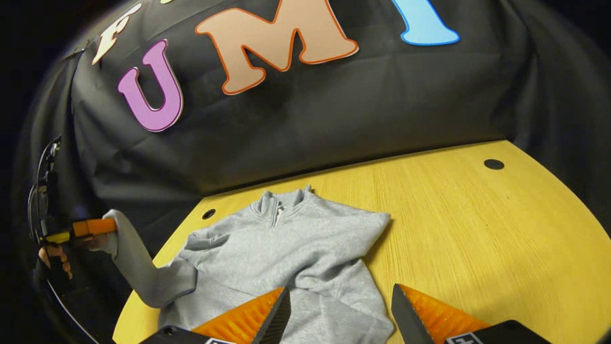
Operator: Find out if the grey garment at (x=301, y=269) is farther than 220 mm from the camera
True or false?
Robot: true
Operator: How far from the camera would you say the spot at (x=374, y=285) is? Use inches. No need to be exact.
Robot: Somewhere near 10 in.
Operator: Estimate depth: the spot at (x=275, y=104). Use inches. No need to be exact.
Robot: Looks like 23 in.
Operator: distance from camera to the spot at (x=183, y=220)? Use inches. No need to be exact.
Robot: 32 in.
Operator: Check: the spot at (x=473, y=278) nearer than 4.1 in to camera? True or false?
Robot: false
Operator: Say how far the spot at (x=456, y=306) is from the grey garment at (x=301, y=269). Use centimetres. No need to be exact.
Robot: My estimate is 24 cm.
